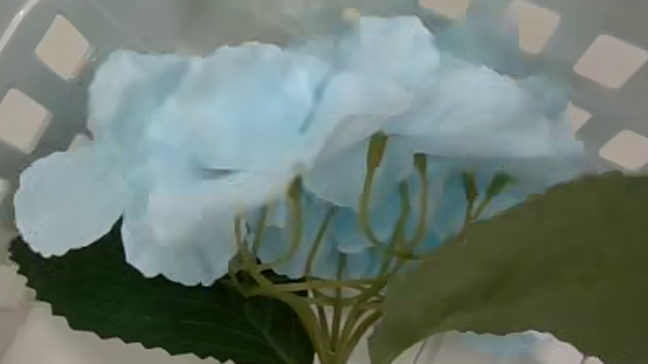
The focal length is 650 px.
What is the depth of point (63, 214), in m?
0.169
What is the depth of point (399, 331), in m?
0.179
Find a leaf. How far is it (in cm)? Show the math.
Position in the image: (100, 290)
Edge pixels: (11, 249), (313, 350)
Size in the image = sqrt((313 - 11)**2 + (350 - 249)**2) = 318 px
Actual size ~ 9.6 cm
Distance from the camera = focal length * actual size / size in the image = 650 * 9.6 / 318 = 19.6 cm
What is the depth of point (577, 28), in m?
0.173
